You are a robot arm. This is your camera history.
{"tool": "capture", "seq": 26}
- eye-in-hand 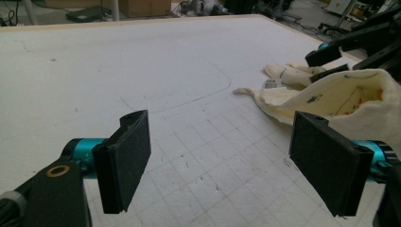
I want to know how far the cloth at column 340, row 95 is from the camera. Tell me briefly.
Somewhere near 198 millimetres.

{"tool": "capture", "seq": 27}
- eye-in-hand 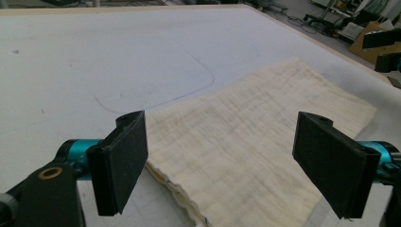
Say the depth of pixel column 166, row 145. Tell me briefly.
Around 178 millimetres.

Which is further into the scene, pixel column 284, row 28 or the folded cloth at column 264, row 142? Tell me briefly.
Pixel column 284, row 28 is farther.

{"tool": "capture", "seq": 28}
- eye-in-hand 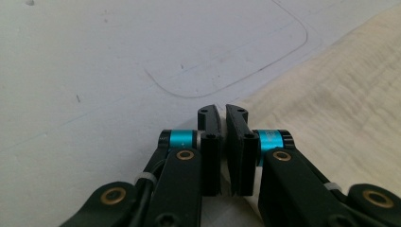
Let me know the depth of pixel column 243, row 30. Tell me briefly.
It's about 170 millimetres away.

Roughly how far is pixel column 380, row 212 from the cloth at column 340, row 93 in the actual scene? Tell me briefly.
I get 119 millimetres.

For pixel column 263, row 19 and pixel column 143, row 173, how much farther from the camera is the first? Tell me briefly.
114 millimetres more distance.

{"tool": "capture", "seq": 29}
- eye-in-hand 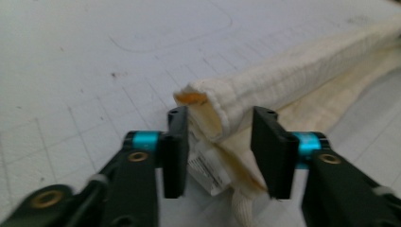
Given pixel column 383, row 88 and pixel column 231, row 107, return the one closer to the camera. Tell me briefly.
pixel column 231, row 107

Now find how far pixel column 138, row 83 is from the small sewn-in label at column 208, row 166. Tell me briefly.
Around 97 millimetres.

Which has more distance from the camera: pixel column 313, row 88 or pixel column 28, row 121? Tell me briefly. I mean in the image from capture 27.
I think pixel column 313, row 88.

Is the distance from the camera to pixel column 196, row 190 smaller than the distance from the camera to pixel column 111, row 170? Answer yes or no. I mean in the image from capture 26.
No

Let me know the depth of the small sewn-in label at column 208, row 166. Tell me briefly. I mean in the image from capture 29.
About 105 millimetres.

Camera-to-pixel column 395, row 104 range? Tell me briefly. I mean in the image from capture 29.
I'd say 196 millimetres.

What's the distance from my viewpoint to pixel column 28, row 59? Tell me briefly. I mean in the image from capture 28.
I'd estimate 128 millimetres.

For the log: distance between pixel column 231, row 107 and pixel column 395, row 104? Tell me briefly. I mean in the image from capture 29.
They're about 191 millimetres apart.

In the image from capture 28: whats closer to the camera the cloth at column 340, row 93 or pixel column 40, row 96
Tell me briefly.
Pixel column 40, row 96 is closest.

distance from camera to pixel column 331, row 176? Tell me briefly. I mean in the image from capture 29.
Approximately 59 millimetres.

